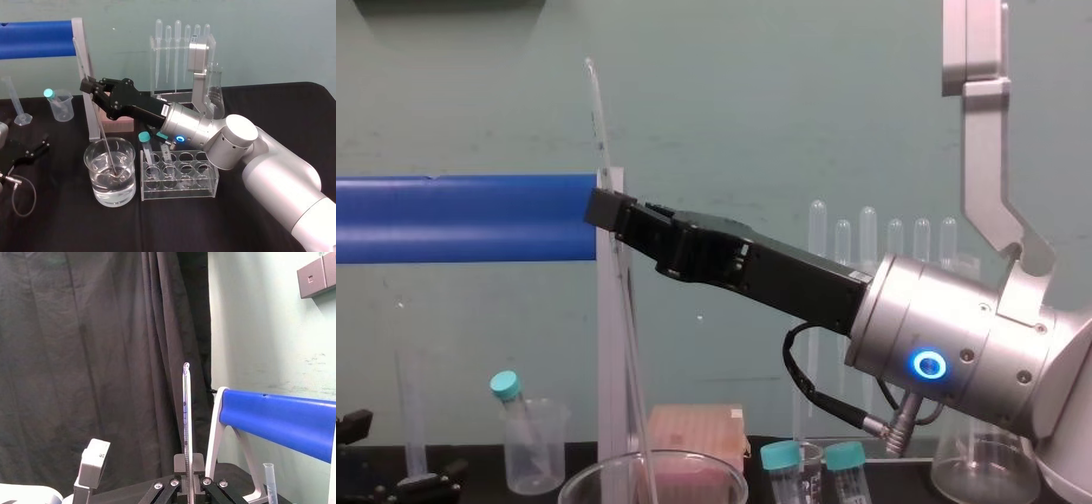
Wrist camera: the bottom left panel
Looking through the camera, point [297, 438] is about 304 millimeters away.
Looking through the camera, point [321, 425] is about 272 millimeters away.
Looking through the camera, point [290, 262] is about 742 millimeters away.
Looking through the camera, point [55, 286] is about 1125 millimeters away.
Looking through the camera, point [43, 348] is about 1135 millimeters away.
